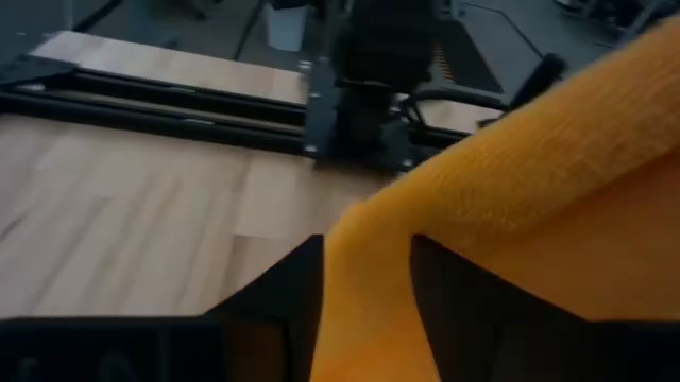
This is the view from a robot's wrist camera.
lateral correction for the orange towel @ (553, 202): right
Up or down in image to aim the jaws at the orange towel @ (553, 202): up
